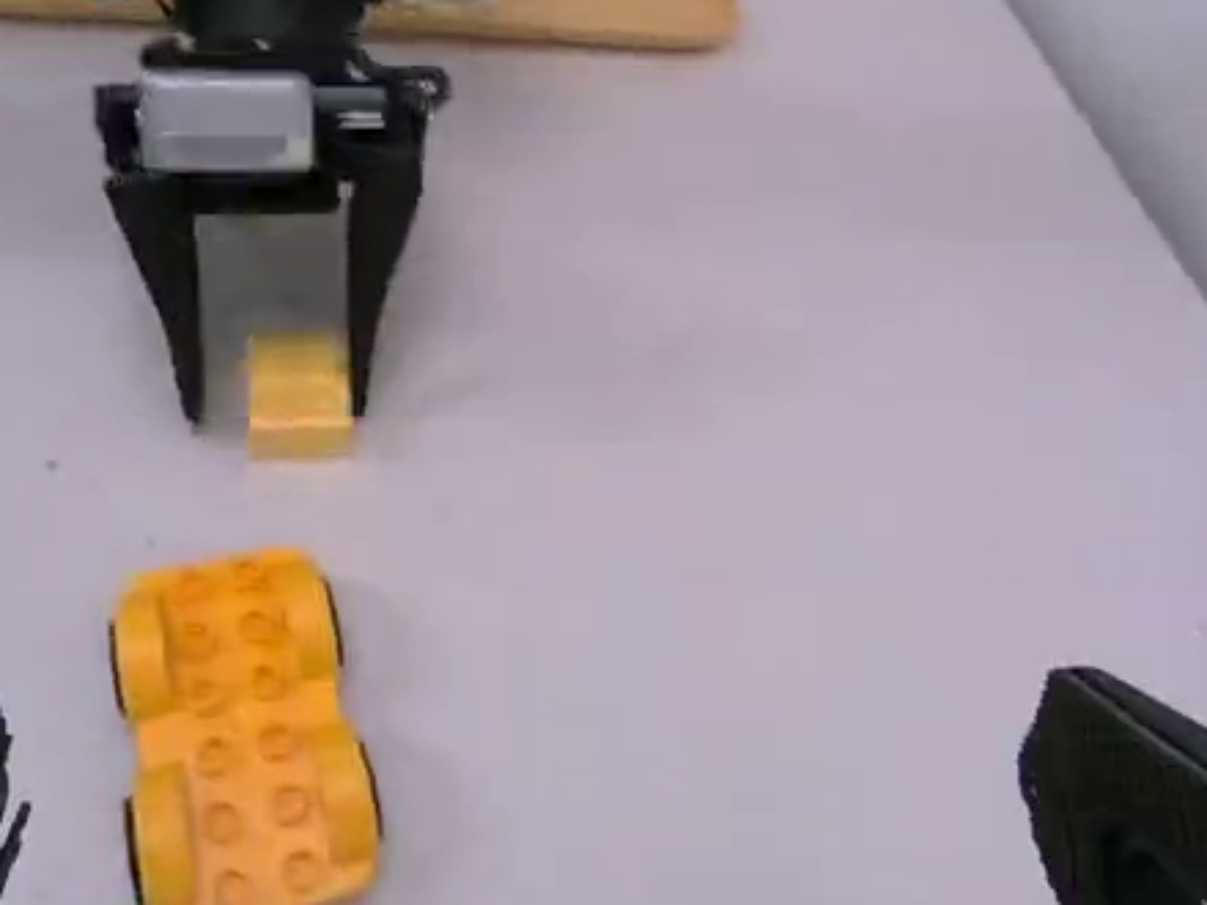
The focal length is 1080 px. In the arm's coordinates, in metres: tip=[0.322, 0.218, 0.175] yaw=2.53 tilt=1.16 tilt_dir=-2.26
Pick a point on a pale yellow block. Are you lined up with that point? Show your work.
Pale yellow block: at (303, 409)
Going straight down, the gripper lands: below the image
Offset right in the image: about -0.039 m
Offset up in the image: about 0.171 m
Image right, in the arm's axes = (cos(yaw), sin(yaw)) = (cos(2.53), sin(2.53)) = (-0.819, 0.574)
Image up, in the arm's axes = (-sin(yaw), cos(yaw)) = (-0.574, -0.819)
Move = offset right * image right + offset up * image up = -0.039 * (-0.819, 0.574) + 0.171 * (-0.574, -0.819) = (-0.066, -0.162) m
New position = tip + move = (0.322, 0.218) + (-0.066, -0.162) = (0.256, 0.056) m
Length of the move = sqrt((-0.066)^2 + (-0.162)^2) = 0.175 m
Lined up (within 0.02 m)? 0.175 >= 0.02, so no
